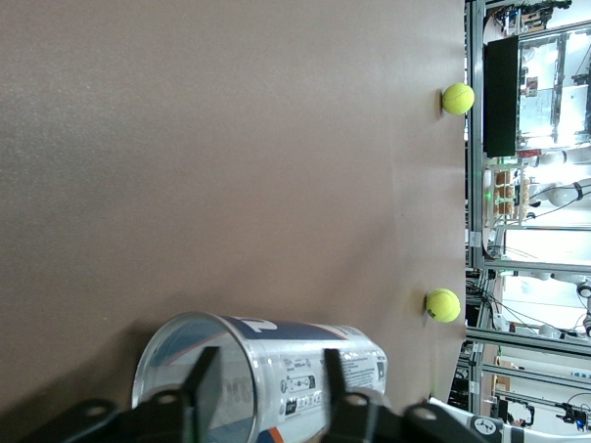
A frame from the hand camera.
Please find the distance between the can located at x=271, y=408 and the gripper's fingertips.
Approximately 1.1 cm

